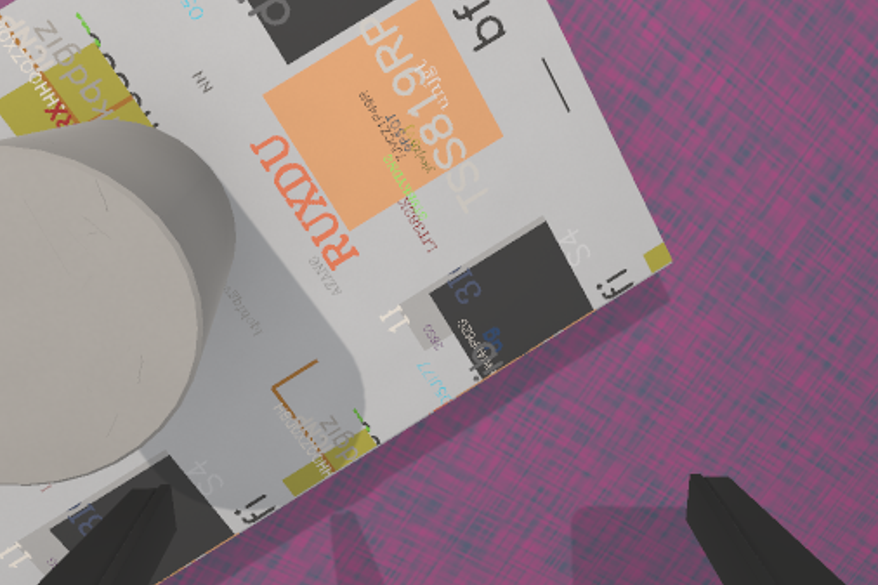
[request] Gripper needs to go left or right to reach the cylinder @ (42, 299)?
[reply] I'm going with left.
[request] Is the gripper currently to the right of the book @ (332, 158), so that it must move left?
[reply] yes
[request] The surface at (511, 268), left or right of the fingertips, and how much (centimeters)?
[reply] 2.1 centimeters to the right, approximately.
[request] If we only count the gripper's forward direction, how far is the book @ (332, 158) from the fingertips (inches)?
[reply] Around 2.2 inches to go.
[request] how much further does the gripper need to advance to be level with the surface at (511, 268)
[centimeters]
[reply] Something like 6.4 centimeters.
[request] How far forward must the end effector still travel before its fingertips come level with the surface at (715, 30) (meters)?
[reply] Something like 0.110 meters.
